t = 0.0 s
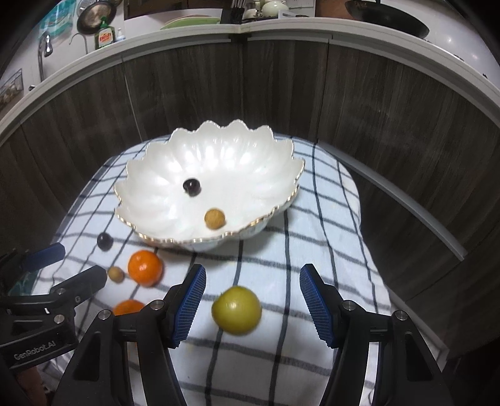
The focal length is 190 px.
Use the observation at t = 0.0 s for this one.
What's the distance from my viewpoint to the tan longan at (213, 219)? Somewhere near 246 mm.
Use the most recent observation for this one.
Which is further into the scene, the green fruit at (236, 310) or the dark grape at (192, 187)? The dark grape, by depth.
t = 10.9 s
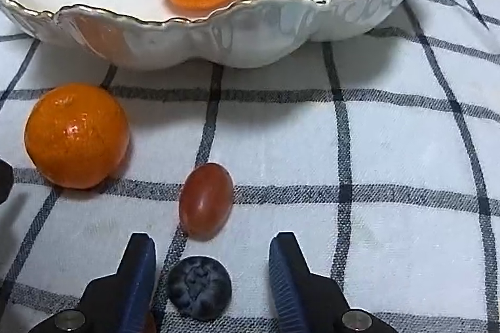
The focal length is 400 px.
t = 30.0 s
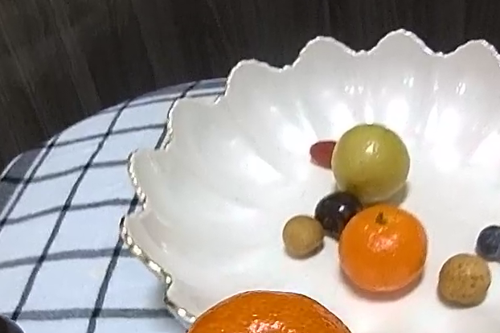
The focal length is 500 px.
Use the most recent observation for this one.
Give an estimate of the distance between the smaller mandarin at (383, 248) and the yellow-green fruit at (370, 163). approx 63 mm
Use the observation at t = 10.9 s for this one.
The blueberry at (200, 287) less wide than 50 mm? yes
